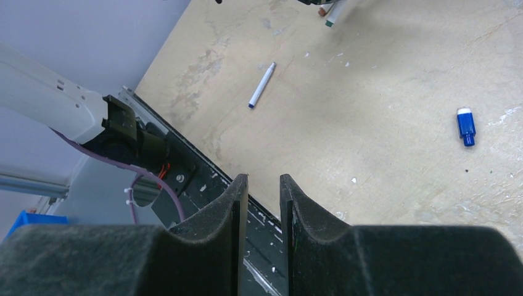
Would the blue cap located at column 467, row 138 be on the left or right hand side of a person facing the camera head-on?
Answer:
left
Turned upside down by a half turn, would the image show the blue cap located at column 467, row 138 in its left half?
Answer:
yes
